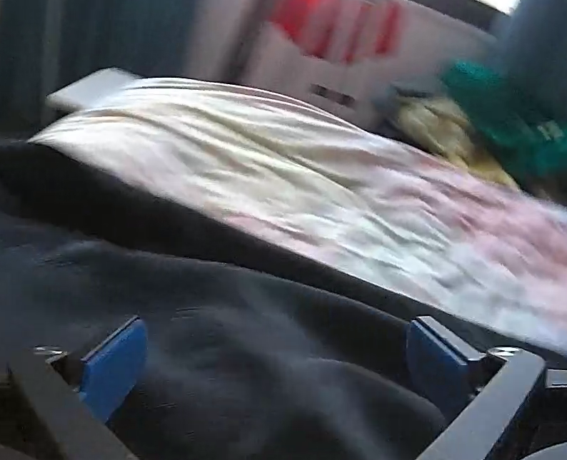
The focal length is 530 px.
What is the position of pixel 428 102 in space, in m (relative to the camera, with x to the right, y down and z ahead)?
(0.474, -0.412, 1.660)

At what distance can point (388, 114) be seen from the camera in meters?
1.660

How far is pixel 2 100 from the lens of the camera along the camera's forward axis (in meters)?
1.864

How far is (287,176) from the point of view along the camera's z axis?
0.660 m

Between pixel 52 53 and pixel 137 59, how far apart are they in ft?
1.125

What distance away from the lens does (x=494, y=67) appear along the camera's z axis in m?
1.703

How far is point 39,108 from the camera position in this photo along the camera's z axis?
1848 mm

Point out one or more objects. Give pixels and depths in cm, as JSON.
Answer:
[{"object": "duvet", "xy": [274, 157], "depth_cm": 67.6}]

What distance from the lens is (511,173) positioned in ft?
5.071

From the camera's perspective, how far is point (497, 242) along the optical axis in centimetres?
73.2

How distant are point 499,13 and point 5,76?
1.925 meters

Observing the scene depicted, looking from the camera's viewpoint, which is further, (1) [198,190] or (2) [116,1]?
(2) [116,1]

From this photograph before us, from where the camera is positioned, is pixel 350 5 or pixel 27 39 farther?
pixel 27 39

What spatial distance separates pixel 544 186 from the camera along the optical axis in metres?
1.473

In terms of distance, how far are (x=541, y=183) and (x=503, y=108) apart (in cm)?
30.8

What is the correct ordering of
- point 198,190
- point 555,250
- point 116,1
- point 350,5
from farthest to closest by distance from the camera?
point 116,1 → point 350,5 → point 555,250 → point 198,190

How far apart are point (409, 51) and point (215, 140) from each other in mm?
1383

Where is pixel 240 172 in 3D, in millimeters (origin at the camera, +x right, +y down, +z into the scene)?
(-51, -68, 625)
